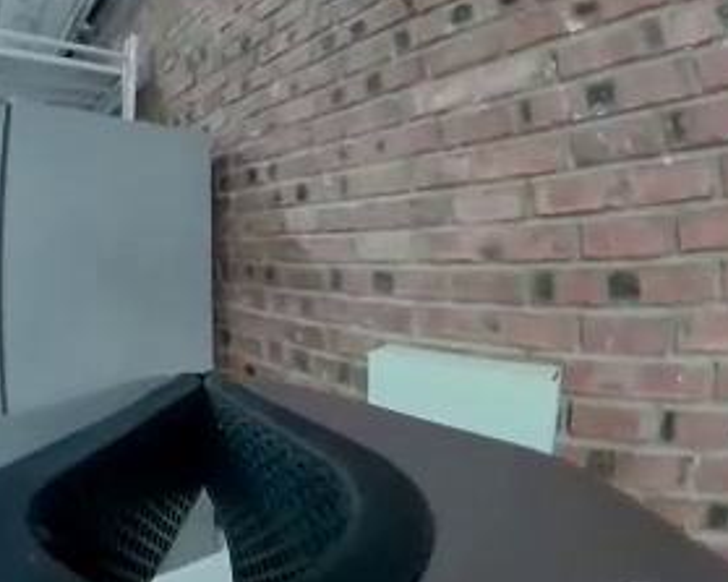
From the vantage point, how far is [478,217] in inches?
23.73

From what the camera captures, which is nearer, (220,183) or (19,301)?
(19,301)

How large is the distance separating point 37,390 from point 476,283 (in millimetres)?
781

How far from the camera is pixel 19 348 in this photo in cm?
55.0

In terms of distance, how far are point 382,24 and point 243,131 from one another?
0.426m

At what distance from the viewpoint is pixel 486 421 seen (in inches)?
19.75

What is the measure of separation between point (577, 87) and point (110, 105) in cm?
162.2

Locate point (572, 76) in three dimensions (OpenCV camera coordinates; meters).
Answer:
(0.298, -0.259, 0.487)

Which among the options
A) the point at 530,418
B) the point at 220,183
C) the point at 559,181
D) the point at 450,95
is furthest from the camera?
the point at 220,183

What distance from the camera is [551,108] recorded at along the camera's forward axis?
513 millimetres

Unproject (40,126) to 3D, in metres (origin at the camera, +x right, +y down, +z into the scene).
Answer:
(-0.582, -0.280, 0.510)

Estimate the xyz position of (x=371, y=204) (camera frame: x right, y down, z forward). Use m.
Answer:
(0.018, -0.148, 0.701)

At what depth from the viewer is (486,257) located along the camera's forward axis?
60.7 cm

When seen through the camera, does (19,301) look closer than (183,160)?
Yes

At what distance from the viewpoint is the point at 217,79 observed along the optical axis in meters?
0.900

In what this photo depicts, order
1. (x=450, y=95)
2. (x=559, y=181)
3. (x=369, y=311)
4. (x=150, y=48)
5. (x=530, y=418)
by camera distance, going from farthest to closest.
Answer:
(x=150, y=48) → (x=369, y=311) → (x=450, y=95) → (x=559, y=181) → (x=530, y=418)

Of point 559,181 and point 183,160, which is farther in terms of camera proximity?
point 183,160

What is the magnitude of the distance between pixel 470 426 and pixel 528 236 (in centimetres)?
25.7

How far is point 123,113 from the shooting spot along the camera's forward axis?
1.059 metres

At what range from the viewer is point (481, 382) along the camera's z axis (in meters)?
0.501

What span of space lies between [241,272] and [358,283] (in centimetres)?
34.1

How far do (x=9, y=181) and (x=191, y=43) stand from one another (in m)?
0.759

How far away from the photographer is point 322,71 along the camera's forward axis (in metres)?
0.709
